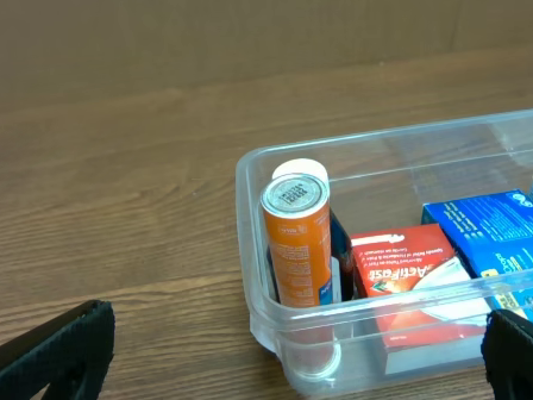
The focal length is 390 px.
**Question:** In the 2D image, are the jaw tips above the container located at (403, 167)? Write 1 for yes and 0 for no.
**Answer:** 0.

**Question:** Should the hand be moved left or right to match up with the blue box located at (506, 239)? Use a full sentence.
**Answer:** To center on the blue box located at (506, 239), the arm must translate right.

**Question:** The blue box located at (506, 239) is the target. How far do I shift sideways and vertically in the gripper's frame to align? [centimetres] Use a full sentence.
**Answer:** To center the blue box located at (506, 239) on the tool axis, the gripper moves 14.3 cm to the right and 7.6 cm down.

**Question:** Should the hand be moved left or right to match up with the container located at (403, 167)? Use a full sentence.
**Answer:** To center on the container located at (403, 167), the arm must translate right.

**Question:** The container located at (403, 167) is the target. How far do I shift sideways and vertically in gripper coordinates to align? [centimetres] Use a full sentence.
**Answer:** The alignment correction needed for the container located at (403, 167) in the gripper frame is 7.7 cm to the right and 3.9 cm down.

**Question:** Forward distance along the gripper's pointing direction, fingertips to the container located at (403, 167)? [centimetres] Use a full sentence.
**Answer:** Only counting the approach direction, the container located at (403, 167) is forward of the fingertip plane by 18.9 cm.

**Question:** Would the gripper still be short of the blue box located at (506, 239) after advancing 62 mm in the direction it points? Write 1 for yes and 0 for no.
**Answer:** 1

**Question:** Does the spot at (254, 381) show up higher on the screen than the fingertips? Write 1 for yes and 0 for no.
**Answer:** 0.

